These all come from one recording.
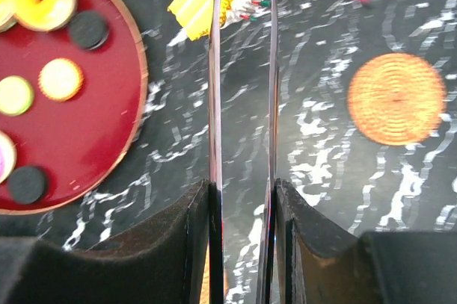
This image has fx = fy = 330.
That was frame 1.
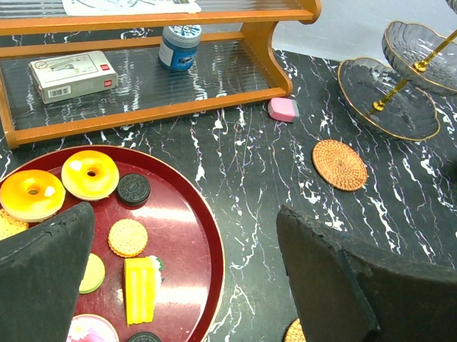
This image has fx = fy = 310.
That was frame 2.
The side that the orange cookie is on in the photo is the left.
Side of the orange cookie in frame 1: right.
